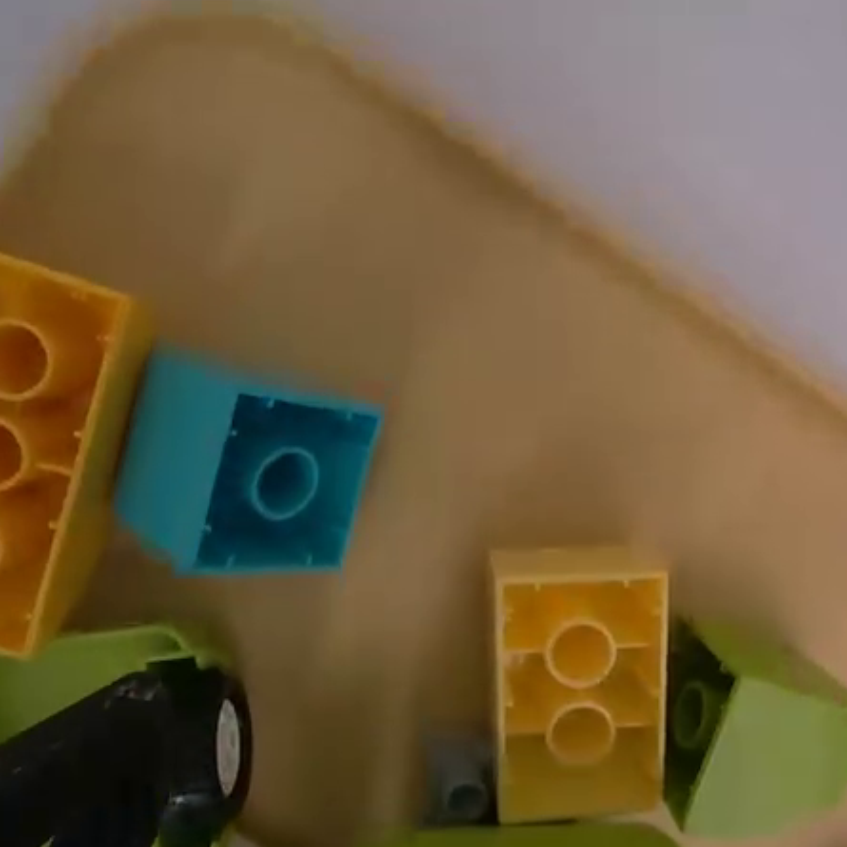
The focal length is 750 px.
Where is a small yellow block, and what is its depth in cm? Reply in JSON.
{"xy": [583, 623], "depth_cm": 13.8}
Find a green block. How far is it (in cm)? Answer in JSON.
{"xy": [785, 745], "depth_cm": 13.7}
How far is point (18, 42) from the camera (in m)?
0.135
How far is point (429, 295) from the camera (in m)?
0.148
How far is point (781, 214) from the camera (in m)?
0.157
